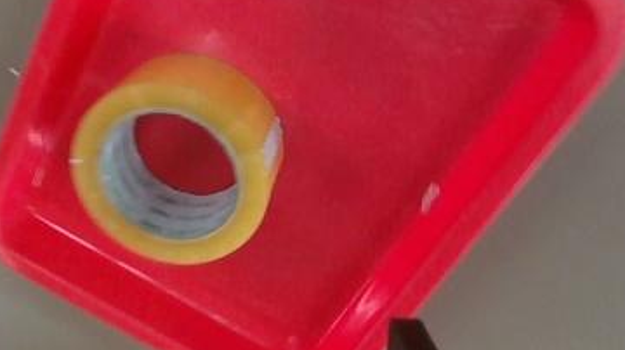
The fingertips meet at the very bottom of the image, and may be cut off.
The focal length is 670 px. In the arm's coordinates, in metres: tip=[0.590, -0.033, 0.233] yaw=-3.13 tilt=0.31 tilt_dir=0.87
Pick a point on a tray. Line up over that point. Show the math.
Tray: at (445, 68)
Where the gripper would land: (299, 57)
Gap right in the picture ≈ 0.079 m
Gap up in the picture ≈ -0.001 m
Picture right, in the arm's axes = (cos(yaw), sin(yaw)) = (cos(-3.13), sin(-3.13)) = (-1.000, -0.012)
Picture up, in the arm's axes = (-sin(yaw), cos(yaw)) = (0.012, -1.000)
Move = gap right * picture right + gap up * picture up = 0.079 * (-1.000, -0.012) + (-0.001) * (0.012, -1.000) = (-0.079, 0.000) m
Goal = tip + move = (0.590, -0.033) + (-0.079, 0.000) = (0.511, -0.033) m
Distance to move = sqrt((-0.079)^2 + 0.000^2) = 0.079 m
Lined up before moving (within 0.02 m)? 0.079 >= 0.02, so no
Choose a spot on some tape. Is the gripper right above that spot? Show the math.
Tape: at (99, 177)
Where the gripper would land: (299, 57)
Gap right in the picture ≈ -0.108 m
Gap up in the picture ≈ -0.063 m
Picture right, in the arm's axes = (cos(yaw), sin(yaw)) = (cos(-3.13), sin(-3.13)) = (-1.000, -0.012)
Picture up, in the arm's axes = (-sin(yaw), cos(yaw)) = (0.012, -1.000)
Move = gap right * picture right + gap up * picture up = -0.108 * (-1.000, -0.012) + (-0.063) * (0.012, -1.000) = (0.107, 0.064) m
Goal = tip + move = (0.590, -0.033) + (0.107, 0.064) = (0.697, 0.031) m
Distance to move = sqrt(0.107^2 + 0.064^2) = 0.125 m
Lined up (within 0.02 m)? 0.125 >= 0.02, so no
